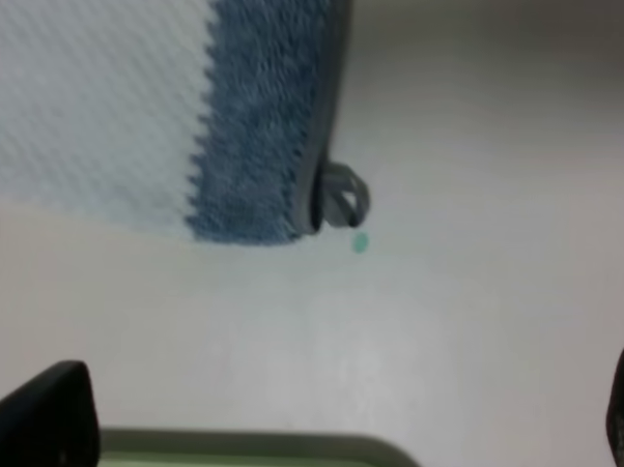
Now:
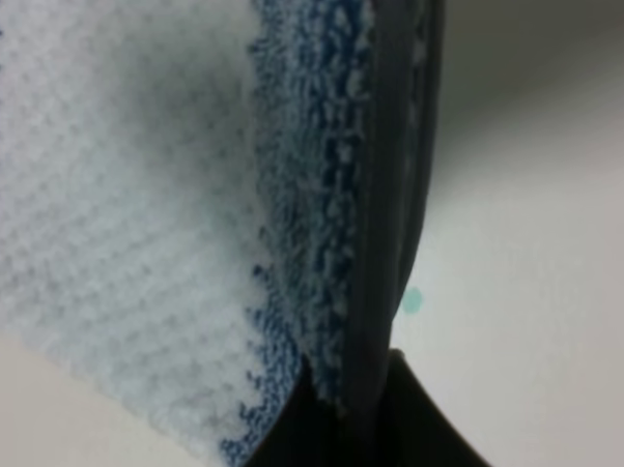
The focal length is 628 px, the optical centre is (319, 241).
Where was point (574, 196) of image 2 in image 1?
[495, 182]
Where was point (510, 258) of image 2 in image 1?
[446, 230]
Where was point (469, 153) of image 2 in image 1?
[417, 145]
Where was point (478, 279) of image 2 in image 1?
[421, 246]
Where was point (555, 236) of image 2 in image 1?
[480, 214]
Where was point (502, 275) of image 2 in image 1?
[439, 244]
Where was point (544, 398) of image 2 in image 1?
[471, 351]
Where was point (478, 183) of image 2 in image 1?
[423, 169]
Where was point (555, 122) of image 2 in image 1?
[481, 124]
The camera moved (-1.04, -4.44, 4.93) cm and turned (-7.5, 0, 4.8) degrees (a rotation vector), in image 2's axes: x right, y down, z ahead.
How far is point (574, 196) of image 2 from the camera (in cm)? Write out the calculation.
Match in image 1: (495, 182)
Lens distortion: small
Without the rotation = (495, 182) rotated by (7.5, 0, -4.8) degrees = (490, 83)
Shift in y = 83 - 196 = -113 px
Pixels from centre = 83 - 241 = -158 px
Depth = (focal length * move down - pixels from centre * move ahead) / shift = (628 * (-4.44) - (-158) * 4.93) / (-113) = (-2788.32 - (-778.94)) / (-113) = -2009.38 / (-113) = 17.8 cm
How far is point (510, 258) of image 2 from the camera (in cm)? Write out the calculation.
Match in image 1: (446, 230)
Lens distortion: small
Without the rotation = (446, 230) rotated by (7.5, 0, -4.8) degrees = (443, 136)
Shift in y = 136 - 258 = -122 px
Pixels from centre = 136 - 241 = -105 px
Depth = (focal length * move down - pixels from centre * move ahead) / shift = (628 * (-4.44) - (-105) * 4.93) / (-122) = (-2788.32 - (-517.65)) / (-122) = -2270.67 / (-122) = 18.6 cm
